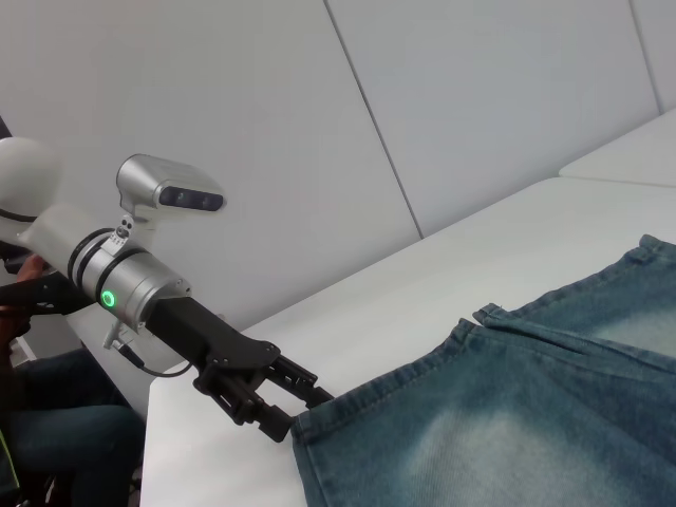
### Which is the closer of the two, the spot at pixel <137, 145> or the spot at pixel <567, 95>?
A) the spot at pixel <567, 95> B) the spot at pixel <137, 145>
B

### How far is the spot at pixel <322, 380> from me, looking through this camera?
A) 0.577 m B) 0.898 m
A

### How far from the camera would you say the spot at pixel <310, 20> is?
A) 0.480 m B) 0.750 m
B

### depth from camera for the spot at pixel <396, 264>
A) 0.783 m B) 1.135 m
A

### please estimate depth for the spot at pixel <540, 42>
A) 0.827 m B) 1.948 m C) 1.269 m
A

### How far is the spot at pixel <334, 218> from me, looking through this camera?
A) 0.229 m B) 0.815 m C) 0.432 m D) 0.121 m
B

